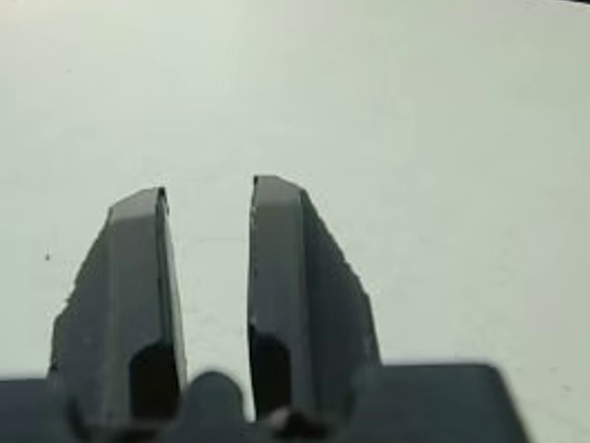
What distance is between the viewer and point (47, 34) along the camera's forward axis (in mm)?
483

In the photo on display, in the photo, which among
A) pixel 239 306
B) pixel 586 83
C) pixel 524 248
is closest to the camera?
pixel 239 306

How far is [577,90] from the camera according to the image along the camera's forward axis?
439 mm

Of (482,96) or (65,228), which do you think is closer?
(65,228)

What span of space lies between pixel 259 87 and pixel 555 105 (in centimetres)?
18.2

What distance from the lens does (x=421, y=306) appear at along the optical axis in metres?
0.274

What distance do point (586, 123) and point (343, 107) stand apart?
0.140 m

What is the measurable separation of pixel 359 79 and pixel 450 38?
0.328 feet

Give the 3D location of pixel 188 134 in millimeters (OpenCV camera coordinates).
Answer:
(-61, -50, 374)

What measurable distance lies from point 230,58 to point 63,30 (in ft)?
0.452

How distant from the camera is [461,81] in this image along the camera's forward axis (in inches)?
17.47

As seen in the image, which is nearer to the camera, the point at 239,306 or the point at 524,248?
the point at 239,306

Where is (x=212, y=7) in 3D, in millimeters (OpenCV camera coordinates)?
(-68, -175, 538)

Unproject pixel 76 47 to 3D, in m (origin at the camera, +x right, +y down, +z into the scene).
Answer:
(-0.158, -0.126, 0.465)

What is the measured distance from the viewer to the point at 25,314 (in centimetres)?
25.5

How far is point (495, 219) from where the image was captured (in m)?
0.325

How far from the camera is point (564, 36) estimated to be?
19.98 inches

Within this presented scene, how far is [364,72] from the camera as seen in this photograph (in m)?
0.448

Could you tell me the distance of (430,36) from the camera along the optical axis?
19.65 inches

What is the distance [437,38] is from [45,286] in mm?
347

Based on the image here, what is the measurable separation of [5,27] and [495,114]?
36.0 cm

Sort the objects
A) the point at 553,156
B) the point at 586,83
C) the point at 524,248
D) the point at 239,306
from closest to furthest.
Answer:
the point at 239,306, the point at 524,248, the point at 553,156, the point at 586,83
